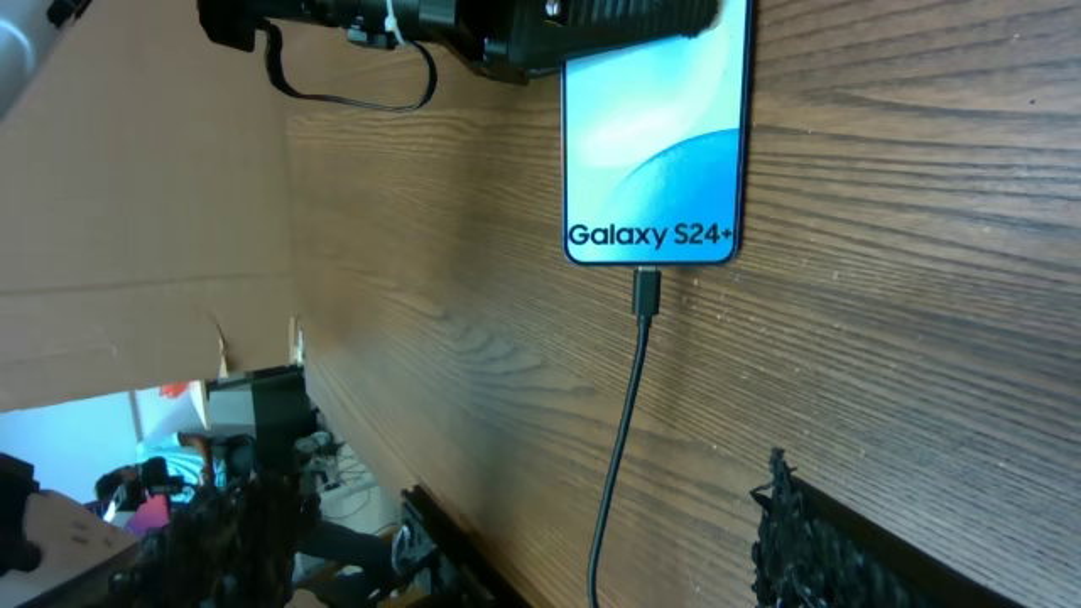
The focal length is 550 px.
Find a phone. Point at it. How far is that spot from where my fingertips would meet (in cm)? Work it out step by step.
Where the fingertips would meet: pixel (534, 502), depth ≈ 9.5 cm
Phone: pixel (659, 93), depth ≈ 24.1 cm
Ahead = object depth - fingertip depth = 24.1 - 9.5 = 14.6 cm
Right of the fingertips ≈ 5.5 cm
Down from the fingertips ≈ -12.6 cm
Distance = √(ahead² + right² + down²) = √(14.6² + 5.5² + (-12.6)²) = 20.1 cm
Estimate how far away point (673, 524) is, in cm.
29.4
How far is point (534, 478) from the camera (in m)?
0.392
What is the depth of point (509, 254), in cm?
38.1
